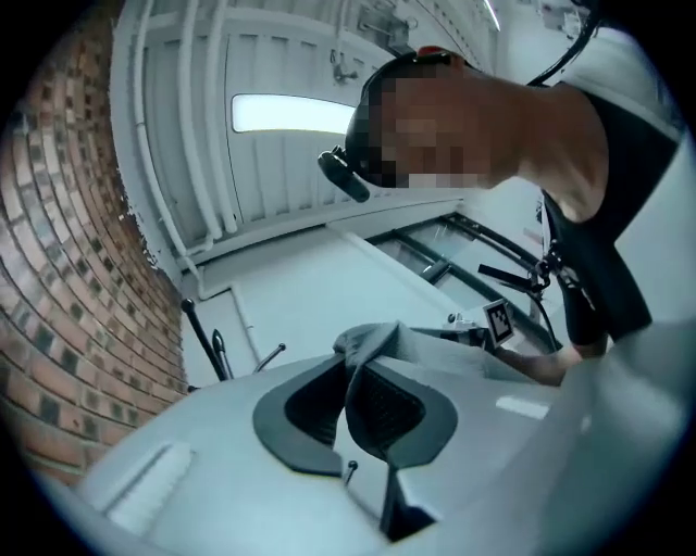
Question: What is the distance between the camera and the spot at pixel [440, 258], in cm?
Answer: 183.2 centimetres.

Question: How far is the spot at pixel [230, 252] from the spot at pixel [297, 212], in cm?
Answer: 70.2 centimetres.

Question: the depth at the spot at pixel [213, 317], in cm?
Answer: 73.8 centimetres.

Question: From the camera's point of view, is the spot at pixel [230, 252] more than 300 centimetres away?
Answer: No.

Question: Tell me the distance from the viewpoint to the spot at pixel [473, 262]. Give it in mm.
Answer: 1992 millimetres.

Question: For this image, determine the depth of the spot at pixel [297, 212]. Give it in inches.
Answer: 57.7 inches.

